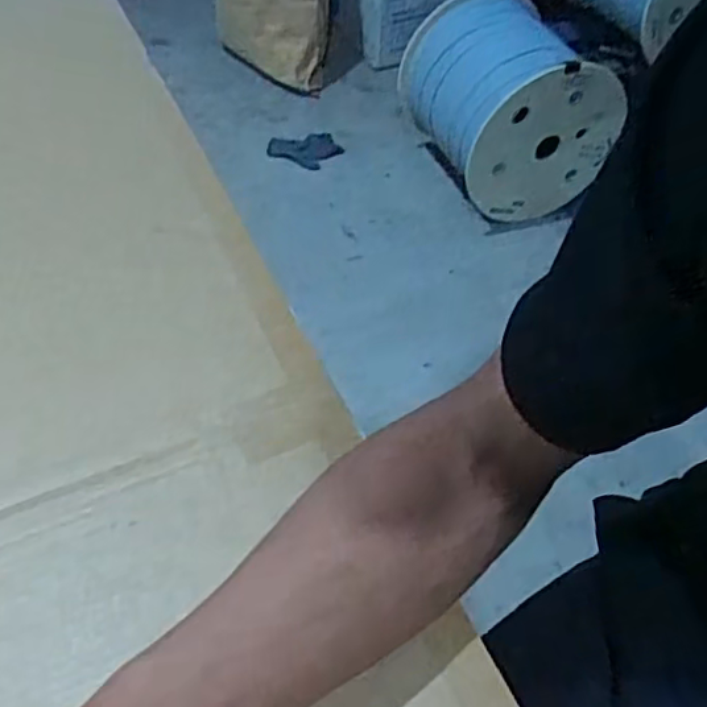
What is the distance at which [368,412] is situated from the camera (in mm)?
1414

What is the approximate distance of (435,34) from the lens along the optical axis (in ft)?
5.41

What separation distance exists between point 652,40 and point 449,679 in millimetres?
1384

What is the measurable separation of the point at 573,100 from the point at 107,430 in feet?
4.27

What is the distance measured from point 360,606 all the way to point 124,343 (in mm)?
257

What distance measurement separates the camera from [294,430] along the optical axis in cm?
50.1

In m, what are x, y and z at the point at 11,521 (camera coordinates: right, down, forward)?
(-0.190, 0.093, 0.466)

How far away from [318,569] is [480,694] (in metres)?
0.10

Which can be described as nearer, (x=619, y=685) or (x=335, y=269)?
(x=619, y=685)

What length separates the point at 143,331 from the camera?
0.55 m

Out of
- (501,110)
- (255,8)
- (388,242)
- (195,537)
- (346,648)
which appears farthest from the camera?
(255,8)

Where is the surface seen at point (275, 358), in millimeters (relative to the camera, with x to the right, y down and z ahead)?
(-51, 3, 538)

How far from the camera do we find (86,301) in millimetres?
560

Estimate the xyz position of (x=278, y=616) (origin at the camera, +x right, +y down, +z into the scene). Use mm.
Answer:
(-32, 113, 358)

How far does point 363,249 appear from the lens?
1.67m

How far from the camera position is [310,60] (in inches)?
79.56

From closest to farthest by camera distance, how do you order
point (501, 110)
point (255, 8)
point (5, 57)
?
point (5, 57) < point (501, 110) < point (255, 8)

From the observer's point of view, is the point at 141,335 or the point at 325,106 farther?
the point at 325,106

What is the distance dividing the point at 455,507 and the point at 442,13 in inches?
57.57

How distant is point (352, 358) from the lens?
1470 mm

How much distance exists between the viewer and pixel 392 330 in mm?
1501

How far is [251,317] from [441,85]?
48.99 inches
